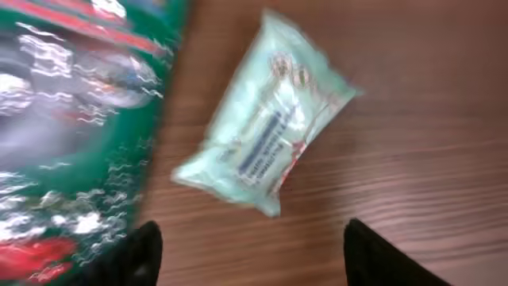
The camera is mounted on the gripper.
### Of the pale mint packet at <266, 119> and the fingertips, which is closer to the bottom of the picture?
the fingertips

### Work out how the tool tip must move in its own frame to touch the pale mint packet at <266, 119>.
right by 0.8cm, up by 1.1cm, forward by 8.9cm

